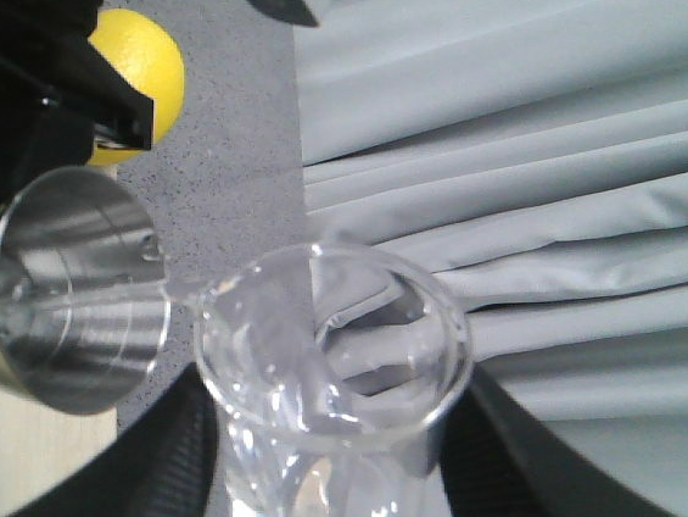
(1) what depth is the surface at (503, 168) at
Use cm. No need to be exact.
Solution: The camera is 58 centimeters from the surface at (503, 168).
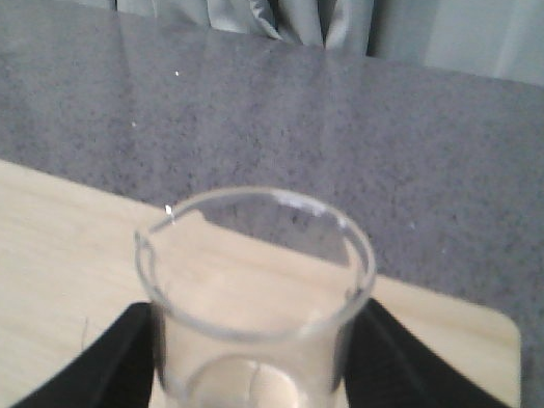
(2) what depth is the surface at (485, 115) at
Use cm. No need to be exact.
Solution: The camera is 37 centimeters from the surface at (485, 115).
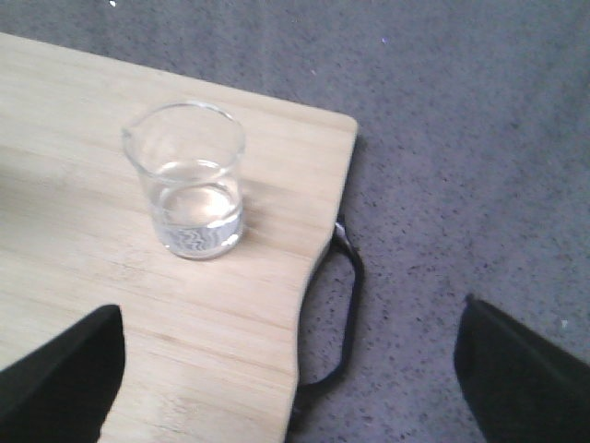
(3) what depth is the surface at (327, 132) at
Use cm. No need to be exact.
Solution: The camera is 29 centimeters from the surface at (327, 132).
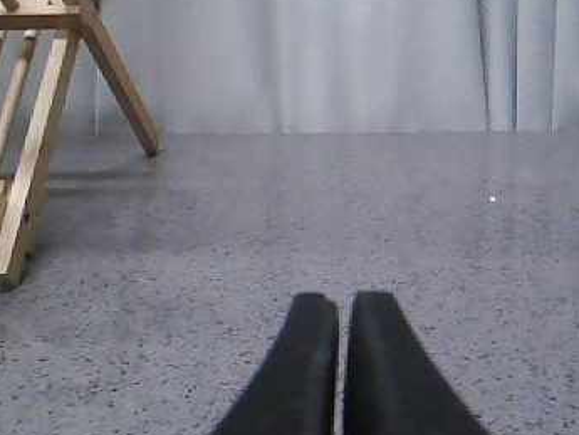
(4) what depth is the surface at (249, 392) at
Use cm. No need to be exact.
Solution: The camera is 9 centimeters from the surface at (249, 392).
